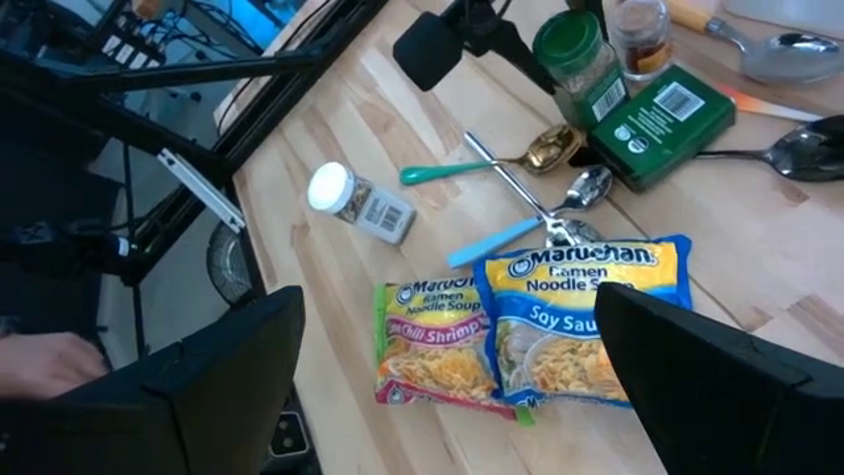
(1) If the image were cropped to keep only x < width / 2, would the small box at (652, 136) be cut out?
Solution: Yes.
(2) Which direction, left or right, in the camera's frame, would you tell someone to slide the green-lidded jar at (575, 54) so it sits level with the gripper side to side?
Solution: Left.
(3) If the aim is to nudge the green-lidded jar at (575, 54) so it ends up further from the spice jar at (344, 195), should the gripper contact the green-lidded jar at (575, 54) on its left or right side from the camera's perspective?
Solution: Left.
